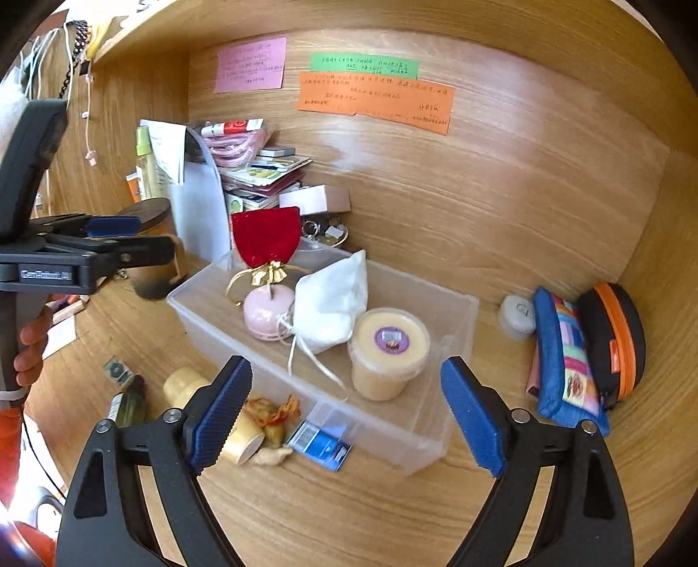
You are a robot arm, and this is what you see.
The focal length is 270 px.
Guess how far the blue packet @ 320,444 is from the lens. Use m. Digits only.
0.195

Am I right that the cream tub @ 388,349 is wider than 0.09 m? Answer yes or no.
no

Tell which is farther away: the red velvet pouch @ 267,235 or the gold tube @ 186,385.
red velvet pouch

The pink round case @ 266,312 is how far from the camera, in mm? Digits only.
260

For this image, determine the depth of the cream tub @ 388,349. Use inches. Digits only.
8.1

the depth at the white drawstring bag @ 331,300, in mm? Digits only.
238

